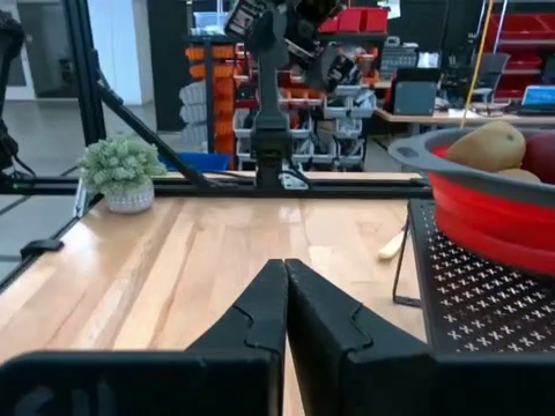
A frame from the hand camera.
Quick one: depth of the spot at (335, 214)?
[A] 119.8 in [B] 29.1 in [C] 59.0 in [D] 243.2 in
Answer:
B
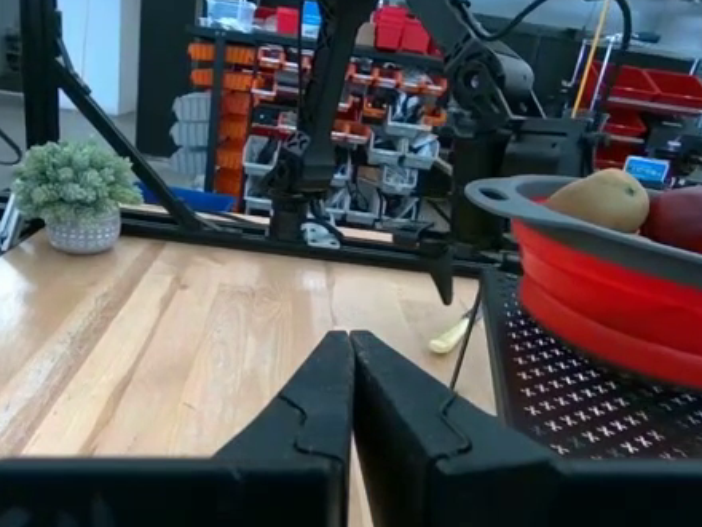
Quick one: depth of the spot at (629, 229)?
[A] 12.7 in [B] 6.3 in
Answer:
A
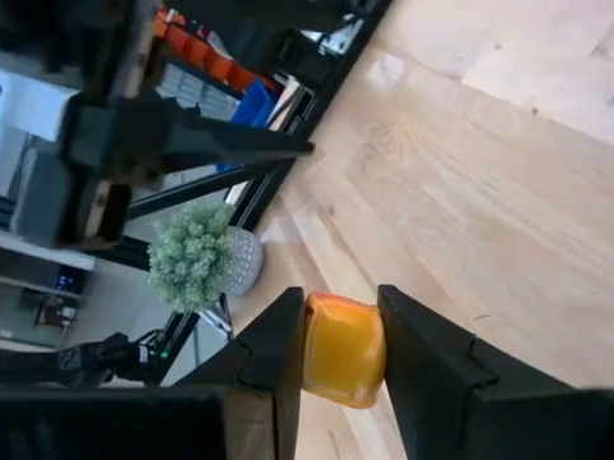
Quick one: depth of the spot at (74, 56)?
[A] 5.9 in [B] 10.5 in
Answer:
A
